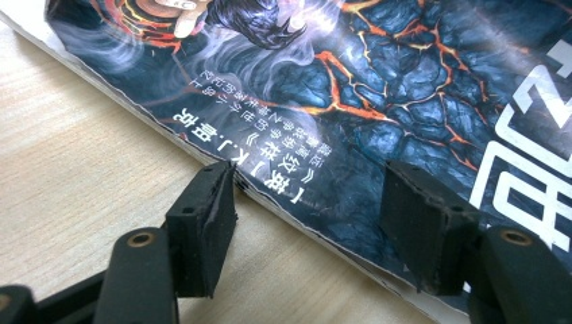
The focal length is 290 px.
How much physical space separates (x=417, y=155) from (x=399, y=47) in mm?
64

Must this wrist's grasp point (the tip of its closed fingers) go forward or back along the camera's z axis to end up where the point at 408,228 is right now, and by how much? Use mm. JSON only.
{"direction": "back", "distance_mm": 34}

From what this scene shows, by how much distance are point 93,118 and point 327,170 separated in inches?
3.76

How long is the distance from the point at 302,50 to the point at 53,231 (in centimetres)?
11.8

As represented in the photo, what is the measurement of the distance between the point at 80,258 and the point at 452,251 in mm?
110

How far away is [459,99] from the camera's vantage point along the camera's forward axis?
13.3cm

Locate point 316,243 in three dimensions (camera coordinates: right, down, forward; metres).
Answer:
(0.011, 0.030, 0.108)

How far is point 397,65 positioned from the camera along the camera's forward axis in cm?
13.8

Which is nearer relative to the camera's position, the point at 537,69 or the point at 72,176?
the point at 72,176

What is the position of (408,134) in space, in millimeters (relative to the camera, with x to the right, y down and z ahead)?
(48, -11, 116)

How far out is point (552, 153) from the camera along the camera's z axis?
123 mm

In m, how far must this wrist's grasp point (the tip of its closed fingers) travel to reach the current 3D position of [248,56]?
0.058

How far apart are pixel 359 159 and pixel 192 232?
6.4cm

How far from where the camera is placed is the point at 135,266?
0.180 feet

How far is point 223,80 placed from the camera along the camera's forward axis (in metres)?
0.111

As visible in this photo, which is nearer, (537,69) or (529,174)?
(529,174)

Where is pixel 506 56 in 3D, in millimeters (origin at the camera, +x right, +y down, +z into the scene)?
(119, -57, 156)

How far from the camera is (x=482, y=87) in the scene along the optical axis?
141 millimetres

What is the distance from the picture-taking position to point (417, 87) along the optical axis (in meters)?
0.132

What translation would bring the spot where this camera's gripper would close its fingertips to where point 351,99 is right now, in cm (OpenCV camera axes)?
(1.7, -3.3, 0.7)

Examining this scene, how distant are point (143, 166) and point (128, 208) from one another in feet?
0.055

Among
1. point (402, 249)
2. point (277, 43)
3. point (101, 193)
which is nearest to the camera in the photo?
point (402, 249)

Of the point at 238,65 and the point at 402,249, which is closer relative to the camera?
the point at 402,249

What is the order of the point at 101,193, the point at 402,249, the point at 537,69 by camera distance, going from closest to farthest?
the point at 402,249 < the point at 101,193 < the point at 537,69

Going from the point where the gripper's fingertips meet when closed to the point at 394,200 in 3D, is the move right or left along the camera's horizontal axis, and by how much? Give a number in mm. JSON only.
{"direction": "right", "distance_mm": 22}

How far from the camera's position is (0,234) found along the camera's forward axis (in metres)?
0.095

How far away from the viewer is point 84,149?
111 millimetres
